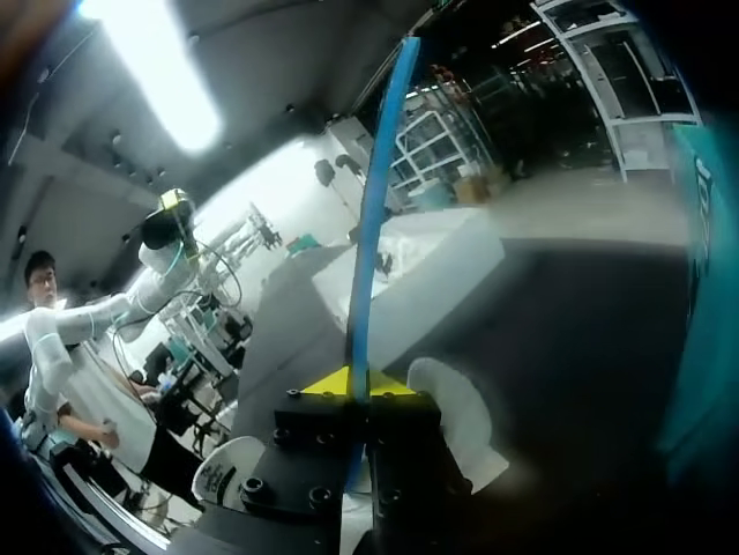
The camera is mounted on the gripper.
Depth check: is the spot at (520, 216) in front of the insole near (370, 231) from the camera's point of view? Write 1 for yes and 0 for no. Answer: 0
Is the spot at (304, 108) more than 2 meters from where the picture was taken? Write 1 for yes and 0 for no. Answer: 1
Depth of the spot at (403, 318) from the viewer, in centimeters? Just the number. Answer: 32.7
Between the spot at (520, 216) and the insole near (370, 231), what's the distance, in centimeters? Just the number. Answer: 249.7
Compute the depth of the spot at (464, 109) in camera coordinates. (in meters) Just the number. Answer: 2.470
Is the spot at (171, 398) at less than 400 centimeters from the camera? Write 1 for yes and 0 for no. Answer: 1
